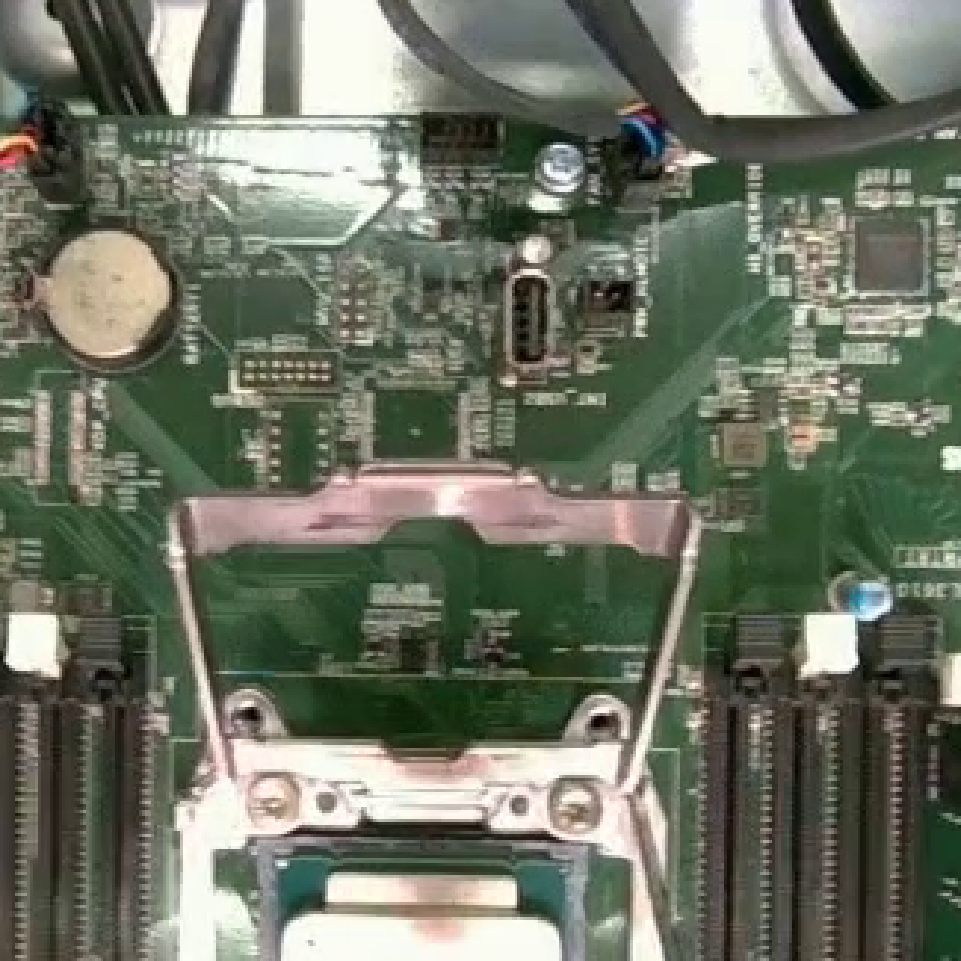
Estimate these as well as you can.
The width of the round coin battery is two centimetres.
